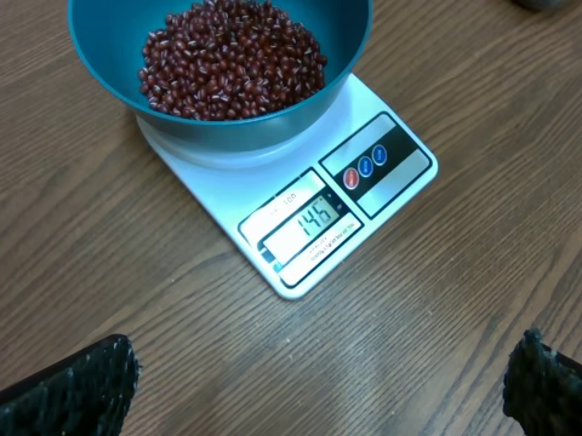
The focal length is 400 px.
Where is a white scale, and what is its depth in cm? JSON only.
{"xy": [301, 195], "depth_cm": 27.1}
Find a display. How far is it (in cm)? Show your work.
Location: (312, 219)
Edge pixels: (272, 253), (329, 204)
Size in pixels = √((329 - 272)² + (253 - 204)²) = 75 px
Actual size ≈ 5.1 cm
Distance from the camera = focal length × actual size / size in pixels = 400 × 5.1 / 75 = 27.2 cm
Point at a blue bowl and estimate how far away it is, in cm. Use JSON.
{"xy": [110, 23], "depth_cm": 24.0}
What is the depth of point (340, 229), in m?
0.268
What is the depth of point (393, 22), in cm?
35.6
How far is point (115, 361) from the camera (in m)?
0.088
